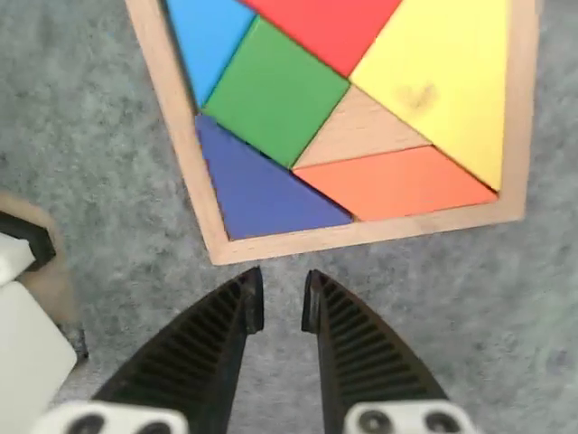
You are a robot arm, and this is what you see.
<question>Give the depth of the spot at [44, 242] relative to the camera. I need it in m. Return JSON.</question>
<answer>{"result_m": 0.165}</answer>
<question>Can you estimate how far the spot at [66, 395] is from the spot at [125, 331] in m? Return JSON.</question>
<answer>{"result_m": 0.054}</answer>
<question>From where the camera sits, does the spot at [66, 395] lie nearer than the spot at [77, 229]? Return JSON.</question>
<answer>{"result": false}</answer>
<question>What's the z-distance of the spot at [458, 316] from the camera in m? Return JSON.</question>
<answer>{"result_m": 0.195}</answer>
<question>For this image, determine the depth of the spot at [125, 331]. I need it in m. Return JSON.</question>
<answer>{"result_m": 0.191}</answer>
<question>I want to know how far the spot at [200, 253] is from the camera. I need it in m. Return JSON.</question>
<answer>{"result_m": 0.174}</answer>
